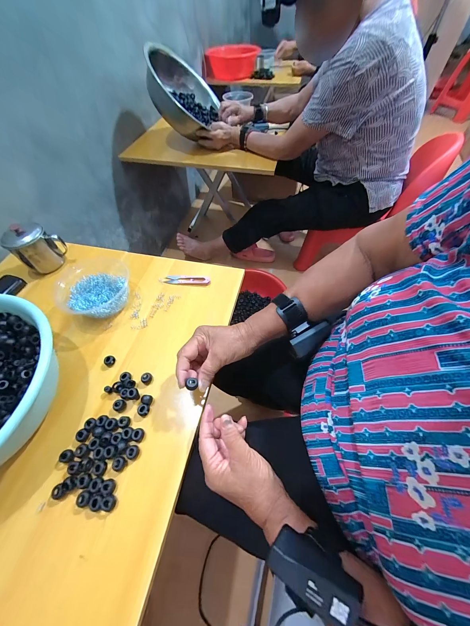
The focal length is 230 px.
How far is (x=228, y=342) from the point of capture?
0.33m

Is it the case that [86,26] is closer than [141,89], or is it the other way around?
[86,26]

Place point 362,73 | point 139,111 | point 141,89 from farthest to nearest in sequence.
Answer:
1. point 139,111
2. point 141,89
3. point 362,73

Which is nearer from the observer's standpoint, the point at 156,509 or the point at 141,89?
the point at 156,509

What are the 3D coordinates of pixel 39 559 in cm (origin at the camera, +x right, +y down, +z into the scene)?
(-23.2, 29.4, 27.4)

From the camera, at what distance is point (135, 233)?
1.06 metres

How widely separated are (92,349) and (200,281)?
243 millimetres

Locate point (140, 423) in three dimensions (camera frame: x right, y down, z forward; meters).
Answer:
(-0.144, 0.169, 0.352)

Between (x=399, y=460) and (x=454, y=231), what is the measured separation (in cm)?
19.0

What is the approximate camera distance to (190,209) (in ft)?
4.84

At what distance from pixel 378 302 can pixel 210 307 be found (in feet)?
1.04

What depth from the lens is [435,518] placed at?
143 mm

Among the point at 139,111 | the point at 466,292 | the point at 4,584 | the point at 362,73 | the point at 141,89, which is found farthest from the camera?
the point at 139,111

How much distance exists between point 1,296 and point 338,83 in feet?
2.92

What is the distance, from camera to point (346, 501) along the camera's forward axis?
0.789 feet

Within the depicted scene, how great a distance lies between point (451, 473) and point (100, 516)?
14.79 inches

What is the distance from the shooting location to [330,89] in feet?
2.00

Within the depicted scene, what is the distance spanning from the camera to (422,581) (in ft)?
0.47

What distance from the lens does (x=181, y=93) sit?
0.85 meters

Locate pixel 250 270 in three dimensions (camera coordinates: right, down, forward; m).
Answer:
(0.070, -0.195, 1.052)

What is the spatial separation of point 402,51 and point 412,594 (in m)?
0.95

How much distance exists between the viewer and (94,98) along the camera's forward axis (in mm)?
653
